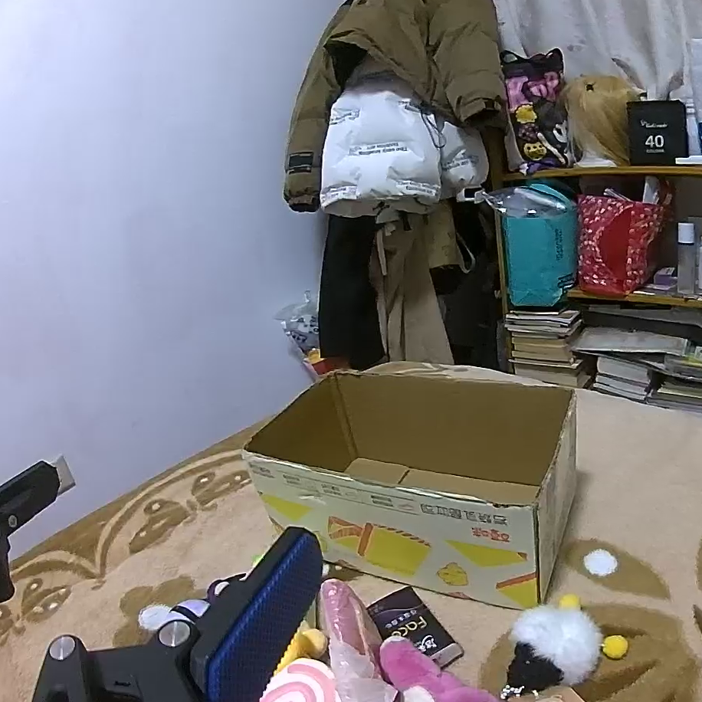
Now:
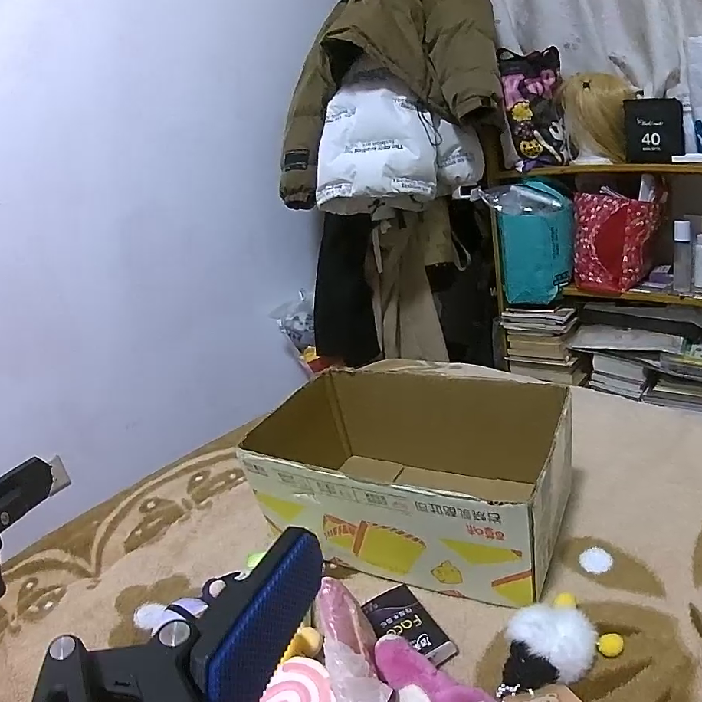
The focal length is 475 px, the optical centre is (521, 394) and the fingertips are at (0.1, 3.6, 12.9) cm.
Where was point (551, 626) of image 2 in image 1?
[556, 627]
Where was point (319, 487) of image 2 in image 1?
[324, 488]
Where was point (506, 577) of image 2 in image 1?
[511, 579]
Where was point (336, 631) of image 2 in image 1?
[342, 632]
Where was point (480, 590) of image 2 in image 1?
[486, 592]
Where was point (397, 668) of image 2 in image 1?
[402, 669]
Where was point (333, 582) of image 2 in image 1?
[339, 584]
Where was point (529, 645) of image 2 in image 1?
[534, 647]
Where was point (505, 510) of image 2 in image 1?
[511, 512]
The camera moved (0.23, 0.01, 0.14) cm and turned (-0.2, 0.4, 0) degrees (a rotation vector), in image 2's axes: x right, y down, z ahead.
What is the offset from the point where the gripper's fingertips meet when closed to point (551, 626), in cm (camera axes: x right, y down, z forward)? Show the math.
In image 1: (556, 627)
Lens distortion: too large to triangulate
Depth by eye ≈ 26.6 cm
Right of the camera ≈ 1.8 cm
Down from the camera ≈ 14.2 cm
Offset = (right, down, depth) - fingertips = (1.8, 14.2, 26.6) - (0.1, 3.6, 12.9) = (1.7, 10.6, 13.7) cm
Between the fingers? no
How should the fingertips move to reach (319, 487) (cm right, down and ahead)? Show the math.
In image 1: (324, 488)
Lens distortion: too large to triangulate
Depth by eye ≈ 31.0 cm
Right of the camera ≈ -14.3 cm
Down from the camera ≈ 6.5 cm
Offset = (right, down, depth) - fingertips = (-14.3, 6.5, 31.0) - (0.1, 3.6, 12.9) = (-14.4, 2.9, 18.1) cm
Between the fingers? no
